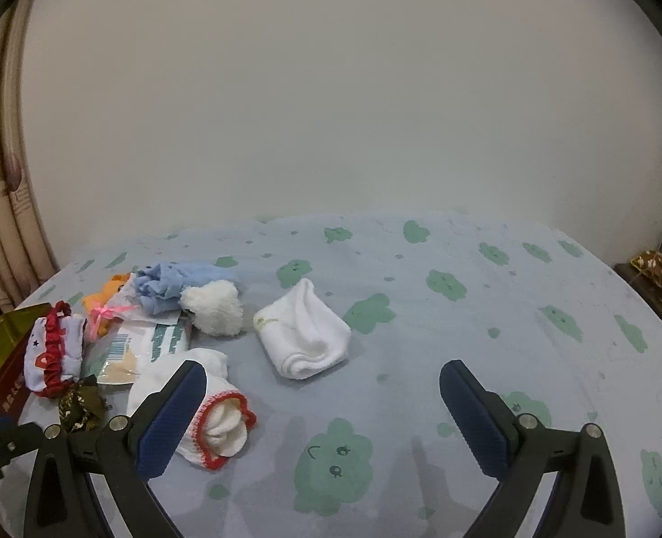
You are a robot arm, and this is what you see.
Question: What is the depth value of point (525, 272)?
Answer: Approx. 288 millimeters

Question: Depth ordering question: point (228, 148) in front of point (477, 276) relative to the camera? True or false?
Answer: False

Question: Is point (248, 186) at a shallower depth than point (394, 491)? True or false?
Answer: False

Question: How far is point (386, 135) from me, looking through this camera?
Answer: Approx. 416 millimeters

